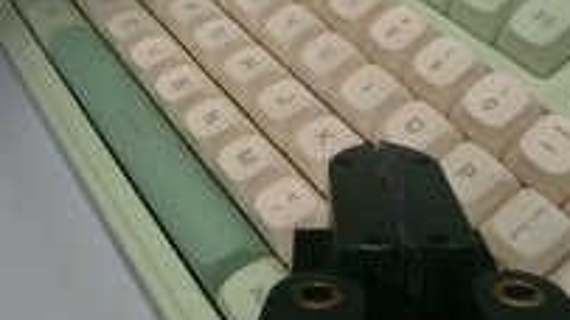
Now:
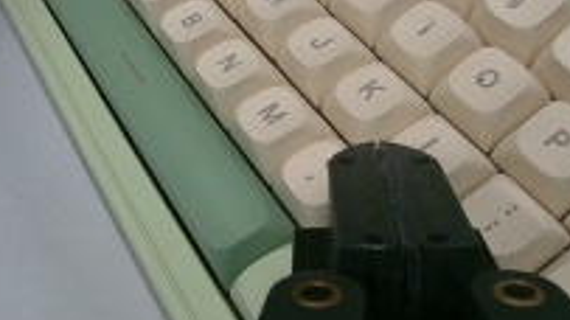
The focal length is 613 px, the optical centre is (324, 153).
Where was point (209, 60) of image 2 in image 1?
[195, 115]
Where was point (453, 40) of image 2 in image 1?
[388, 96]
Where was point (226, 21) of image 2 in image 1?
[208, 83]
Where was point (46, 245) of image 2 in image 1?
[59, 272]
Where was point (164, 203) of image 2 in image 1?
[161, 231]
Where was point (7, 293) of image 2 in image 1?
[27, 313]
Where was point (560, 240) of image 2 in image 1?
hidden
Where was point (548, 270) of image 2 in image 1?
hidden
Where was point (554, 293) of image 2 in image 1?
on the gripper
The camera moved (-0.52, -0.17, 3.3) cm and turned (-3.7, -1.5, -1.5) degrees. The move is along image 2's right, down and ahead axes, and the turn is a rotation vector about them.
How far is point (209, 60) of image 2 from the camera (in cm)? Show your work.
In image 1: (195, 115)
Lens distortion: small
Corrected for the turn = (195, 115) rotated by (3.7, 1.5, 1.5) degrees = (212, 72)
Disparity in y = 72 − 60 = 12 px
Pixels from centre = 72 − 153 = -81 px
Depth = (focal length × move down − pixels from centre × move ahead) / disparity = (613 × (-0.17) − (-81) × 3.3) / 12 = (-104.21 − (-267.3)) / 12 = 163.09 / 12 = 13.6 cm
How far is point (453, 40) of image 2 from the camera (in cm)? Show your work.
In image 1: (388, 96)
Lens distortion: small
Corrected for the turn = (388, 96) rotated by (3.7, 1.5, 1.5) degrees = (407, 57)
Disparity in x = 407 − 453 = -46 px
Pixels from centre = 407 − 324 = 83 px
Depth = (focal length × move right − pixels from centre × move ahead) / disparity = (613 × (-0.52) − 83 × 3.3) / (-46) = (-318.76 − 273.9) / (-46) = -592.66 / (-46) = 12.9 cm
